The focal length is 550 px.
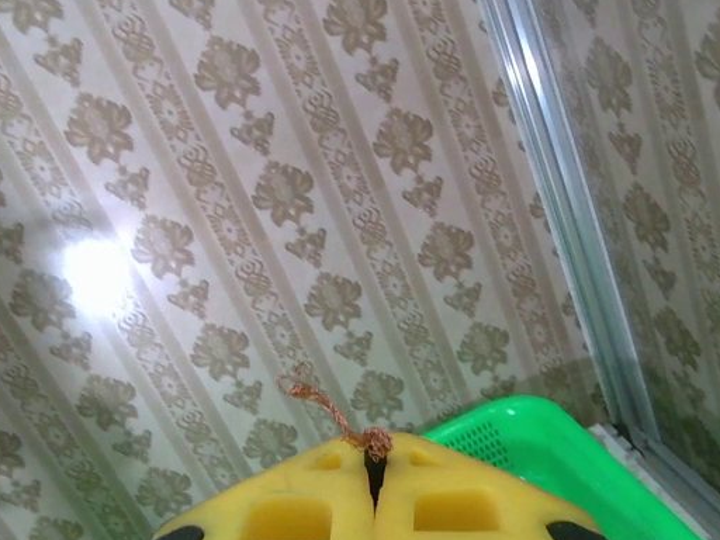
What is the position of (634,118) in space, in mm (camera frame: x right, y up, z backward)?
(231, 127, -452)

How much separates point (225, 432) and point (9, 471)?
24.8 centimetres

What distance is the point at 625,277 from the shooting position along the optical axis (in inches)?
23.46

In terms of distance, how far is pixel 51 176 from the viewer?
0.553 metres

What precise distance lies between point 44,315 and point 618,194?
23.99 inches

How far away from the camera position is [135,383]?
0.626m

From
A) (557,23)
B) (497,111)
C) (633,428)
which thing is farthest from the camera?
(633,428)

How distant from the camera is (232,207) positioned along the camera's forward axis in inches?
23.05

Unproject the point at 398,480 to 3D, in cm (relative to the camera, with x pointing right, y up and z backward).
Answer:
(0.5, -2.8, -7.4)

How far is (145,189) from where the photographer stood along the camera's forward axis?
0.569 metres

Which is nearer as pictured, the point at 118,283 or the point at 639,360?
the point at 118,283

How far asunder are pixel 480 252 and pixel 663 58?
292mm

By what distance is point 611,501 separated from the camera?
20.11 inches

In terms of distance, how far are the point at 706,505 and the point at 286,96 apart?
62.9 centimetres

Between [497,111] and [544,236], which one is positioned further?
[544,236]

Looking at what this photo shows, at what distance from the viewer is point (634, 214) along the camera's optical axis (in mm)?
519

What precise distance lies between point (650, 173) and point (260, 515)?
490mm

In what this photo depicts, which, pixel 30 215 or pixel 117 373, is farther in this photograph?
pixel 117 373

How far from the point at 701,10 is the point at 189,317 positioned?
1.760ft

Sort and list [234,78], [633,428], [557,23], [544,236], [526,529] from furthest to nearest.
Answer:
1. [633,428]
2. [544,236]
3. [234,78]
4. [557,23]
5. [526,529]

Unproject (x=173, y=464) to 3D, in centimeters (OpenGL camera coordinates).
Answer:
(-22.2, -23.2, -66.1)

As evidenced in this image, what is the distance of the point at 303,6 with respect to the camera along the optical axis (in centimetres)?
53.8

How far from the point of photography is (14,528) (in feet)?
2.153
